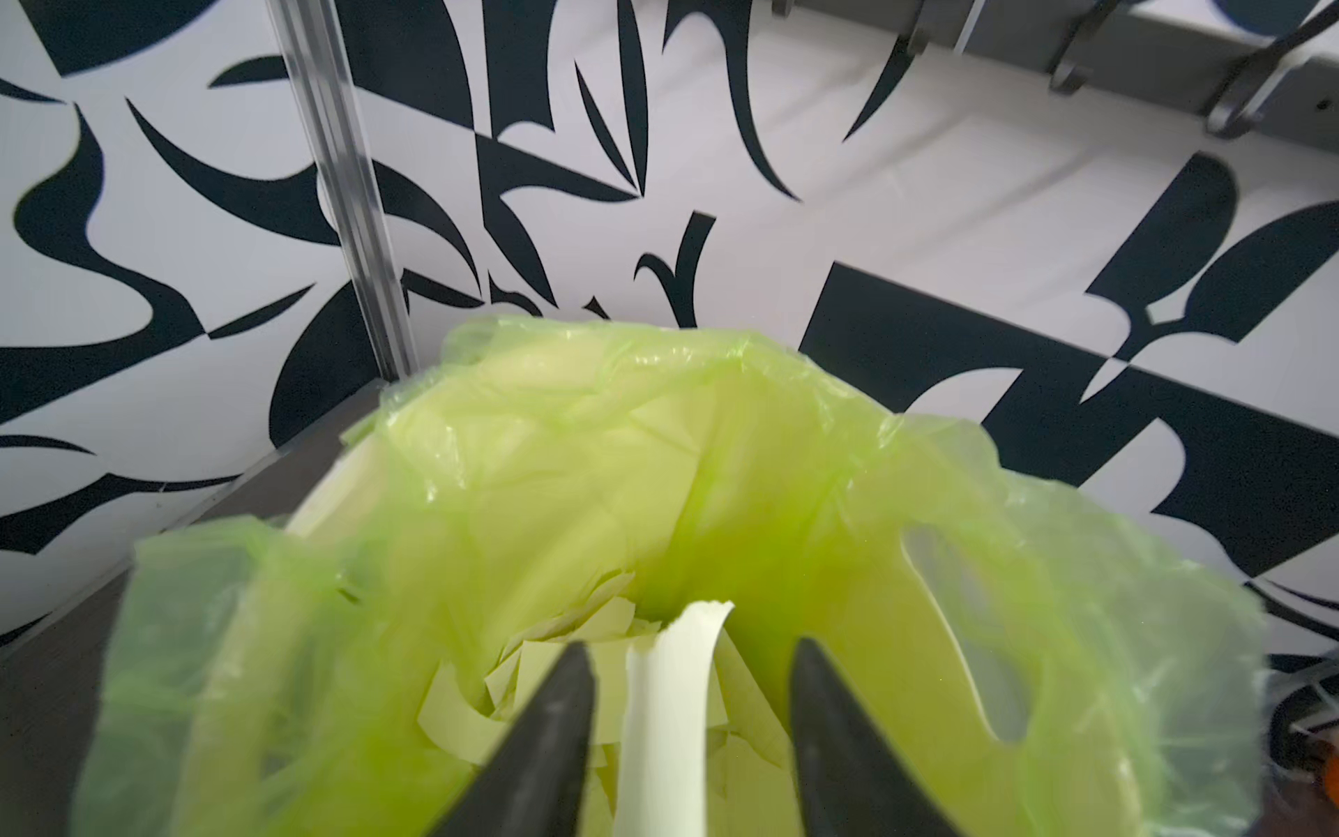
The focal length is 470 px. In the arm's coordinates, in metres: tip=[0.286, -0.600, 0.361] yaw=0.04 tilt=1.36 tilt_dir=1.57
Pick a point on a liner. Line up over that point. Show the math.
Liner: pixel (796, 470)
Where the gripper would land: (658, 732)
Gap right in the image: about 0.074 m
Gap up in the image: about 0.128 m
Image right, in the arm's axes = (cos(yaw), sin(yaw)) = (cos(0.04), sin(0.04)) = (0.999, 0.040)
Image up, in the arm's axes = (-sin(yaw), cos(yaw)) = (-0.040, 0.999)
Move = gap right * image right + gap up * image up = 0.074 * (0.999, 0.040) + 0.128 * (-0.040, 0.999) = (0.069, 0.131) m
Target = tip + move = (0.286, -0.600) + (0.069, 0.131) = (0.355, -0.469) m
Distance to move = sqrt(0.069^2 + 0.131^2) = 0.148 m
Lined up before moving (within 0.02 m)? 0.148 >= 0.02, so no
